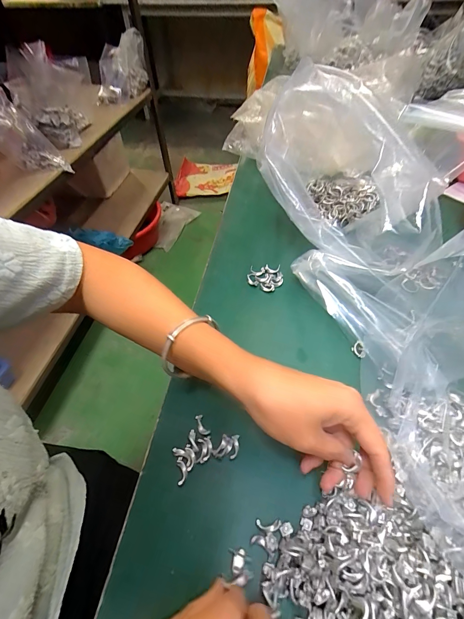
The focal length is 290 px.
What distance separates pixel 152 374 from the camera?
1.105 metres

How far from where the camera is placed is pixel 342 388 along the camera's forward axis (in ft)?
0.682

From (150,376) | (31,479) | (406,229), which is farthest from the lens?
(150,376)

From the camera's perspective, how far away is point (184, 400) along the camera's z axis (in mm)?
281

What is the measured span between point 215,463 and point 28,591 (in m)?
0.160

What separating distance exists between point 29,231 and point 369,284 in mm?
339

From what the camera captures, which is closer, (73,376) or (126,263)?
(126,263)

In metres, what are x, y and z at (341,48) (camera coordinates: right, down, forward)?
(0.276, -0.661, 0.746)

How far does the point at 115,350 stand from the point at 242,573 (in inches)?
41.75

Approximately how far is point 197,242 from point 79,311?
49.19 inches

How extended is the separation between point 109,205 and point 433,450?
158.2cm

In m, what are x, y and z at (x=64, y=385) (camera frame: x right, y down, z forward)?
(-0.624, 0.282, 1.099)

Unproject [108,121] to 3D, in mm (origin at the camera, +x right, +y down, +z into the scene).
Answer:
(-496, -752, 1179)

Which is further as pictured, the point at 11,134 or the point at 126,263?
the point at 11,134

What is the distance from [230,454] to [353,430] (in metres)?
0.108

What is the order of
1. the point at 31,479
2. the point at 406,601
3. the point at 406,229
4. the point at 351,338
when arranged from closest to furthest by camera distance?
the point at 406,601, the point at 31,479, the point at 406,229, the point at 351,338

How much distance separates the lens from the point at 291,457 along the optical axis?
0.847 ft

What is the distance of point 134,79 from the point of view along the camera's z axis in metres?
1.143

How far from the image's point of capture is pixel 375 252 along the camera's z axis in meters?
0.306

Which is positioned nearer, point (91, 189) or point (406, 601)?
point (406, 601)

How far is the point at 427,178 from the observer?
0.917 feet

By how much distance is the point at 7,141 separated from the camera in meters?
0.752

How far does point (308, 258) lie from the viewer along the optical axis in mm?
335
